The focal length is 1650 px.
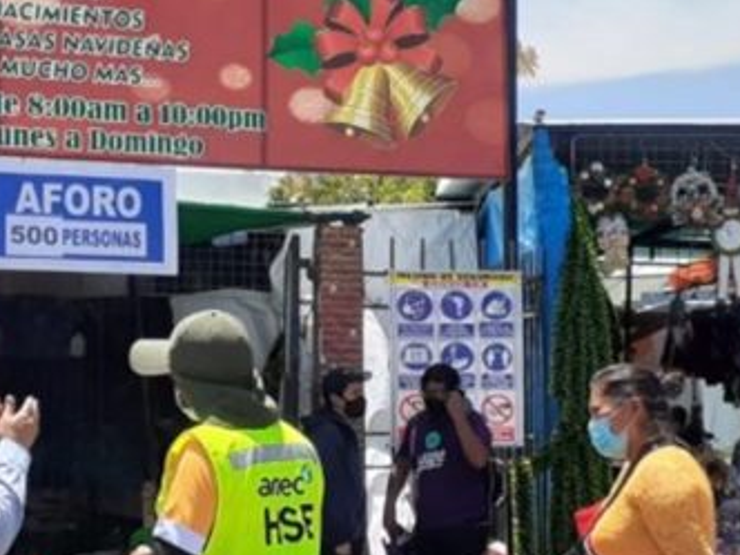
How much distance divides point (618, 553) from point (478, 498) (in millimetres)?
4619

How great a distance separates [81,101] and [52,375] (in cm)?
191

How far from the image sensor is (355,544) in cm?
929

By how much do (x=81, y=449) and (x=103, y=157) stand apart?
81.0 inches

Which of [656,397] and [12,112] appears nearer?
[656,397]

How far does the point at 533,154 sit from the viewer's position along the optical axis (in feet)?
36.7

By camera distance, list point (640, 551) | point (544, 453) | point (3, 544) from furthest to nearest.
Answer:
point (544, 453) → point (640, 551) → point (3, 544)

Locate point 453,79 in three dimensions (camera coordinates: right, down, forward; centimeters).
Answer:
(59, -141, 1182)

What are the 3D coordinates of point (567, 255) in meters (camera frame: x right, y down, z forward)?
(1.29, -0.15, 11.00)

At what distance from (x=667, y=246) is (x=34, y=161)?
642 centimetres

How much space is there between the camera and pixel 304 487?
446cm

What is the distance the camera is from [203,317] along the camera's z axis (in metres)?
4.52

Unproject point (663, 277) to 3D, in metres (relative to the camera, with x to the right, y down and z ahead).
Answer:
(2.71, 0.00, 15.61)

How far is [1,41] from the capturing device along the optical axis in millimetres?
10813

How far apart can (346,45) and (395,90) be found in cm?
47

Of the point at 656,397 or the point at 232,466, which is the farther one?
the point at 656,397

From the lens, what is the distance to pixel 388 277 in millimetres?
10815

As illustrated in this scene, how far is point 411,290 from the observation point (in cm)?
1076

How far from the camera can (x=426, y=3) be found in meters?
11.9

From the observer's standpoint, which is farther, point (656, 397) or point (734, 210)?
point (734, 210)

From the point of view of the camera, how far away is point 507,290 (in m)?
10.9

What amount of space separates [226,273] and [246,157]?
1.34m

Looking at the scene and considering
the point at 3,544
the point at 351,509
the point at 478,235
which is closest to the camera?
the point at 3,544
